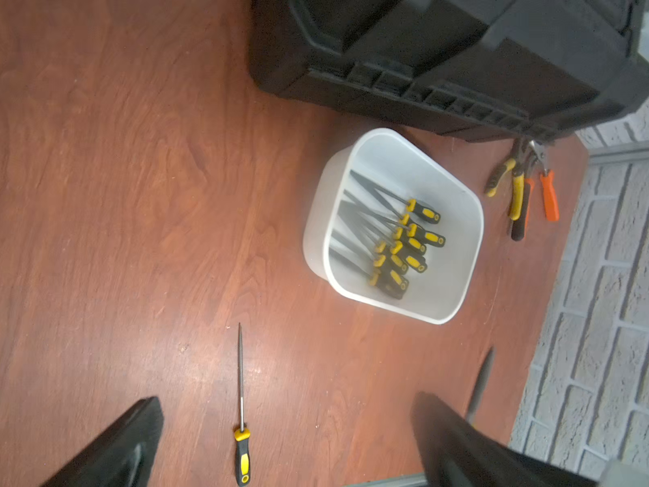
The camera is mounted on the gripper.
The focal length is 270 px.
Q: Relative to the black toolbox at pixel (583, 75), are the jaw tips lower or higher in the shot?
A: lower
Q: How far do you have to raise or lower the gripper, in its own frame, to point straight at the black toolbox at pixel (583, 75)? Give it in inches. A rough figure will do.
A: up: 4 in
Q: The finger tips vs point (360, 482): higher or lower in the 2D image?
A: higher
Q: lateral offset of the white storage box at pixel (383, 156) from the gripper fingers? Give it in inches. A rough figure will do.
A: right: 4 in
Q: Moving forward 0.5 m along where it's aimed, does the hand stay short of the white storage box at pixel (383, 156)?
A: no
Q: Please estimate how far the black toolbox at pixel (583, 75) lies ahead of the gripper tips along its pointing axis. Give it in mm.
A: about 201 mm
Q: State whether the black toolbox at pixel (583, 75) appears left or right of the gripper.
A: right
